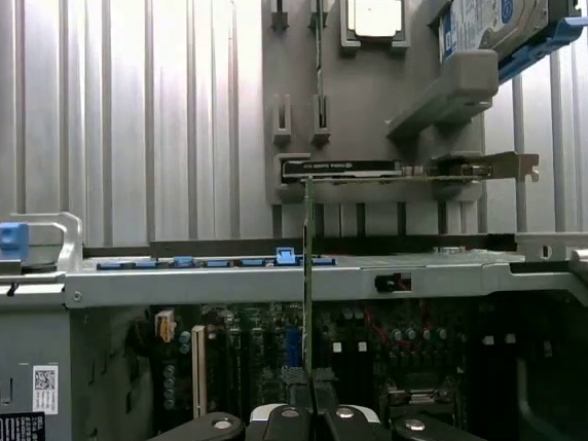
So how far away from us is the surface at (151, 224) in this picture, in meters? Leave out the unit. 0.375
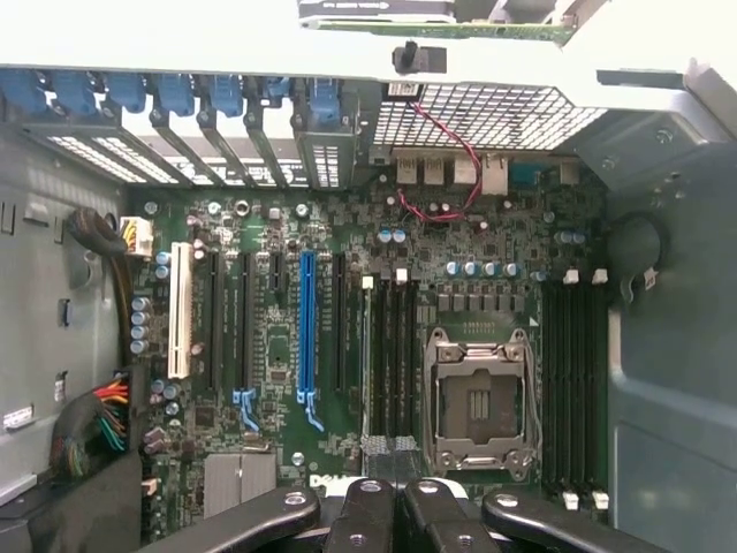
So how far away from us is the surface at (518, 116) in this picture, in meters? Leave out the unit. 0.231
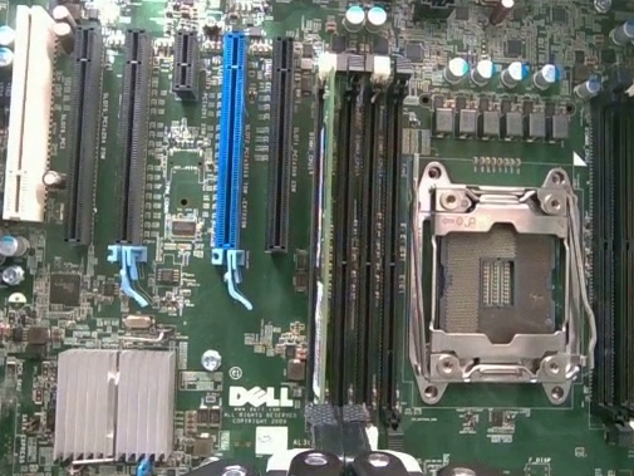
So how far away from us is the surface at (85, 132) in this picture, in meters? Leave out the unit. 0.200
